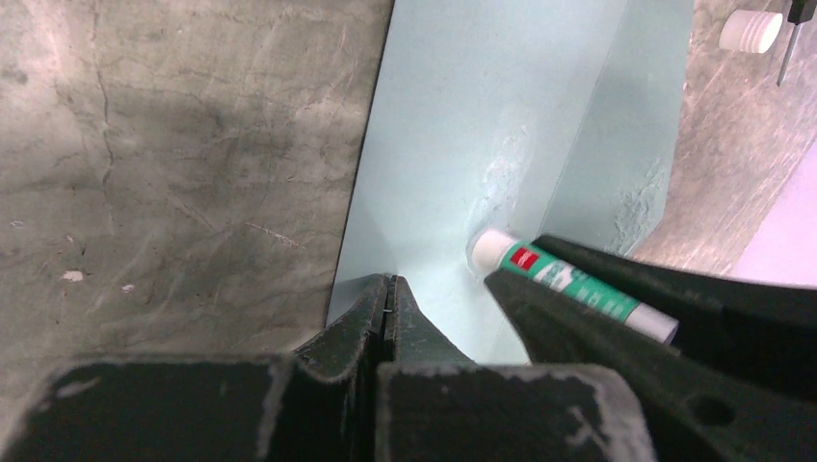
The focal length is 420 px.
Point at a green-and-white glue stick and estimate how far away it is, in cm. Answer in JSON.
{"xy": [500, 252], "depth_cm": 16.7}
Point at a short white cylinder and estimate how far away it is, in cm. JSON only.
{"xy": [750, 31], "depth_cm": 22.1}
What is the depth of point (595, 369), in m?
0.035
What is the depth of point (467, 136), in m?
0.146
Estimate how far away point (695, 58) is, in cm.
22.4
